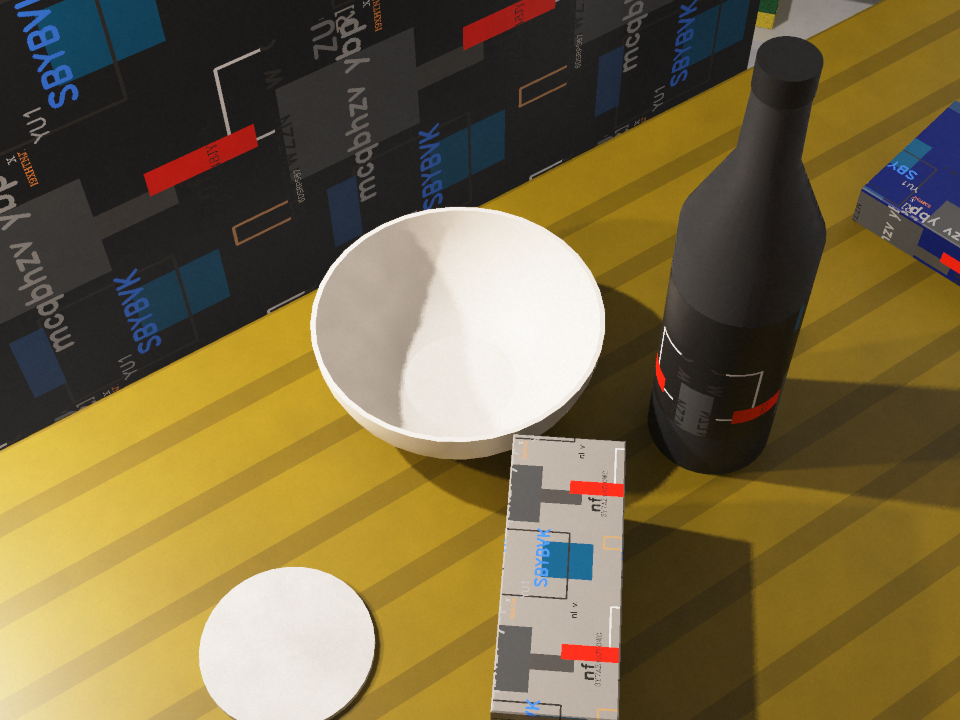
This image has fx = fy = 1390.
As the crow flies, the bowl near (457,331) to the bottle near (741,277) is 26 centimeters.
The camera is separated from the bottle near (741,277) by 70 centimeters.
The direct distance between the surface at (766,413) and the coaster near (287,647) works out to 31 centimeters.
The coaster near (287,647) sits 78 centimeters from the camera.
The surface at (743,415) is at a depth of 80 centimeters.
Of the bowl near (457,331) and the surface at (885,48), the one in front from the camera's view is the bowl near (457,331).
